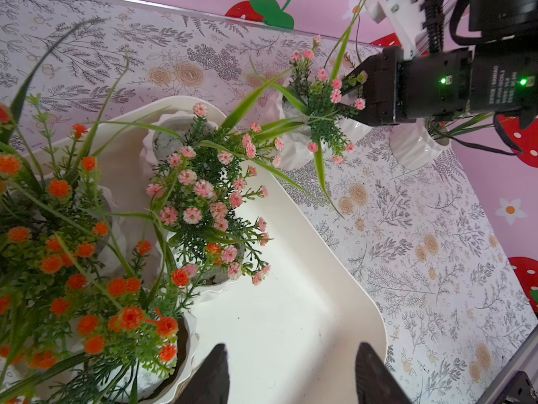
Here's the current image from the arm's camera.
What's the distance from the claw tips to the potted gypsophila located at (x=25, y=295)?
About 0.149 meters straight-line.
